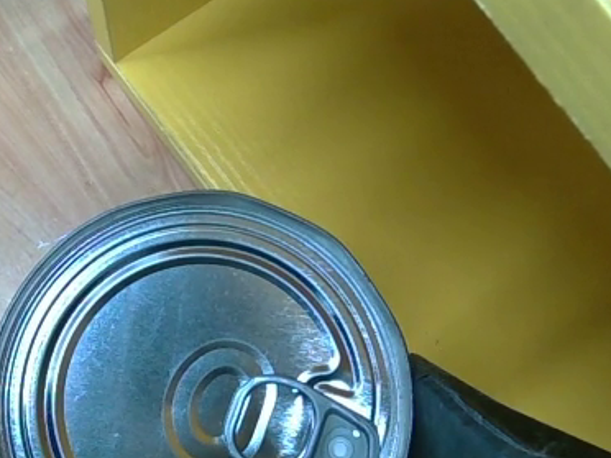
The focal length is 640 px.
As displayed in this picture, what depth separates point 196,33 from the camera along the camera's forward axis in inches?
9.63

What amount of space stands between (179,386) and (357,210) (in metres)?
0.143

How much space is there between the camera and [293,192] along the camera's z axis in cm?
24.1

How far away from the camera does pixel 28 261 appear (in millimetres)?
227

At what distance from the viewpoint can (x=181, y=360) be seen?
11.3 centimetres

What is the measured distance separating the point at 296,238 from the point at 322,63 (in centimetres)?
14.7

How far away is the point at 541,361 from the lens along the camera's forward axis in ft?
0.814

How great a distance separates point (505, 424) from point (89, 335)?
2.84 inches

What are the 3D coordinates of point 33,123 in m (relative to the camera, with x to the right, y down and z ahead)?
(-0.104, -0.040, 0.238)

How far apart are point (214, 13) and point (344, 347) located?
0.560 ft

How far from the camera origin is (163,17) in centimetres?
23.2

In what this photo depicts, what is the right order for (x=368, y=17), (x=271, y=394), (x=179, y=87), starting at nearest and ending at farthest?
(x=271, y=394)
(x=179, y=87)
(x=368, y=17)

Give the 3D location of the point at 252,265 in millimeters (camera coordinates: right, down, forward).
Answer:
(-10, 7, 118)

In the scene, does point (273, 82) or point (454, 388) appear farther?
point (273, 82)

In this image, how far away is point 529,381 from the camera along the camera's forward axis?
0.246 m

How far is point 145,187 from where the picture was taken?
0.242 metres

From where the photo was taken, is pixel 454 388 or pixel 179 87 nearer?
pixel 454 388

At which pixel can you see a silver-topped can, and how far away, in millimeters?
(199,406), 112 millimeters
